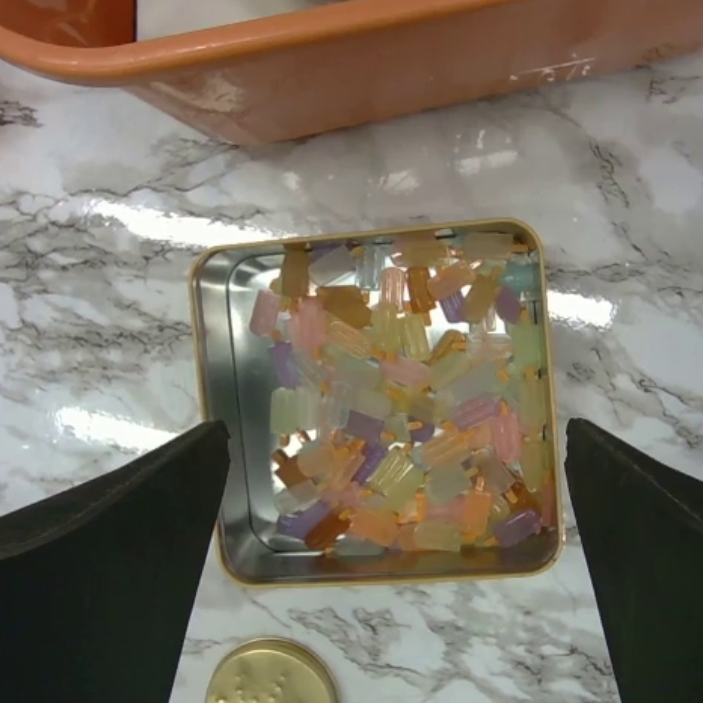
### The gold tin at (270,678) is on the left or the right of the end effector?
left

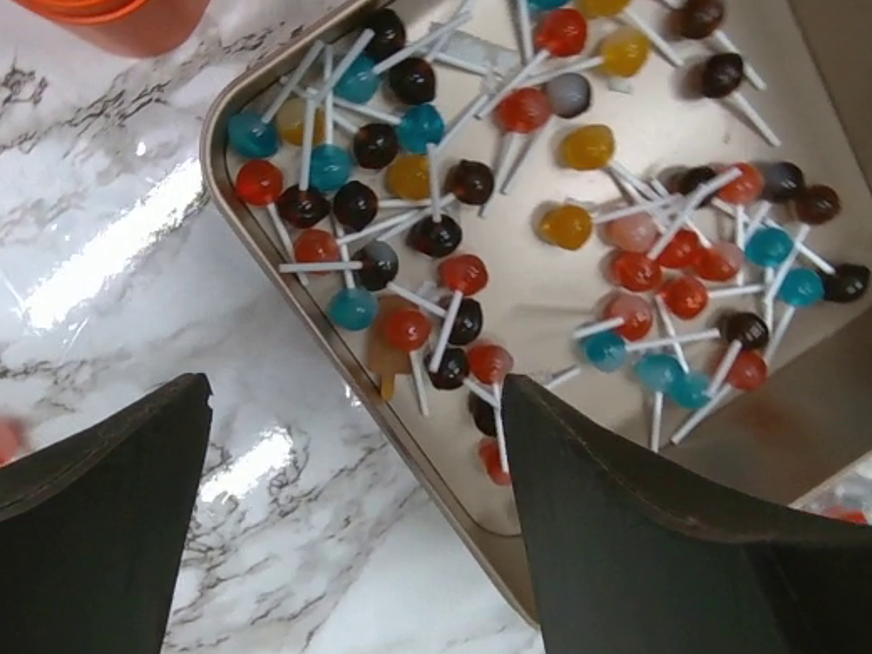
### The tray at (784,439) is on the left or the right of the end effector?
right

